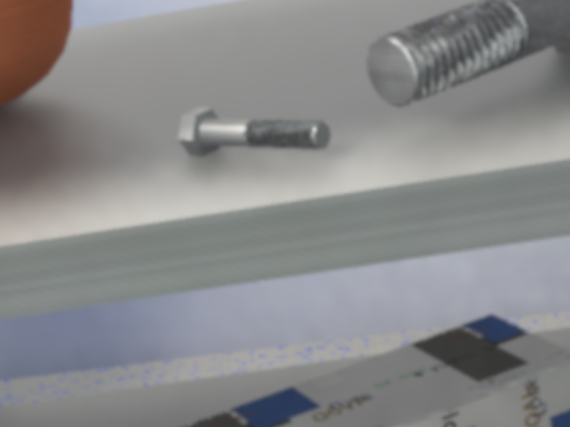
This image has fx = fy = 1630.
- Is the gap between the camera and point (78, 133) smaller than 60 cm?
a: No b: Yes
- b
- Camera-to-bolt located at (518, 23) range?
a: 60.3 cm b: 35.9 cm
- b
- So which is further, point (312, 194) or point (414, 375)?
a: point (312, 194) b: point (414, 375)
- b
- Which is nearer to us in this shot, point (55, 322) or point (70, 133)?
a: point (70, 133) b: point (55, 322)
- a
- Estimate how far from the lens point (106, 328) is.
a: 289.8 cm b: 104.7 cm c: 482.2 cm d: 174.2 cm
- a
